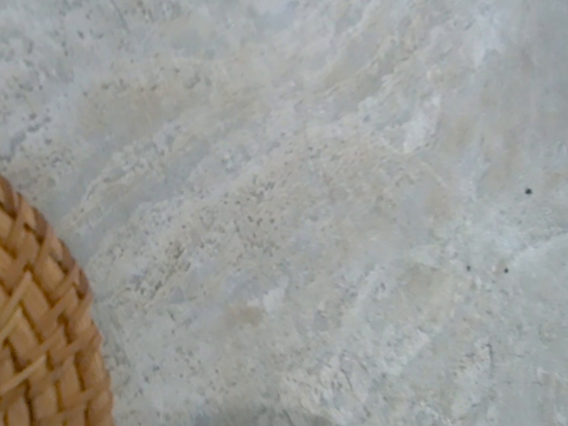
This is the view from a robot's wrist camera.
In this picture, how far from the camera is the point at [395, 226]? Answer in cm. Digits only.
16.0
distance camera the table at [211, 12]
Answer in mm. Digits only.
124
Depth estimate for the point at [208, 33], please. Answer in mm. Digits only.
123
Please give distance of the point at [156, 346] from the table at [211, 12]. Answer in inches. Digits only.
2.6
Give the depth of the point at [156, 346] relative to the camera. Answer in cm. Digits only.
11.0
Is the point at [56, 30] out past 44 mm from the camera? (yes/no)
Yes
